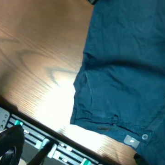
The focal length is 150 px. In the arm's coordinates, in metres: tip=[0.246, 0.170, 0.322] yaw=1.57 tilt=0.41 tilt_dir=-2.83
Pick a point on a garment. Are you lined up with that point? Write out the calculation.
Garment: at (143, 59)
Spot straight below the gripper: (111, 90)
Offset right in the picture ≈ 0.083 m
Offset up in the picture ≈ 0.082 m
Picture right, in the arm's axes = (cos(yaw), sin(yaw)) = (cos(1.57), sin(1.57)) = (0.001, 1.000)
Picture up, in the arm's axes = (-sin(yaw), cos(yaw)) = (-1.000, 0.001)
Move = offset right * picture right + offset up * picture up = 0.083 * (0.001, 1.000) + 0.082 * (-1.000, 0.001) = (-0.082, 0.083) m
New position = tip + move = (0.246, 0.170) + (-0.082, 0.083) = (0.164, 0.253) m
Length of the move = sqrt((-0.082)^2 + 0.083^2) = 0.117 m
Lined up (within 0.02 m)? 0.117 >= 0.02, so no
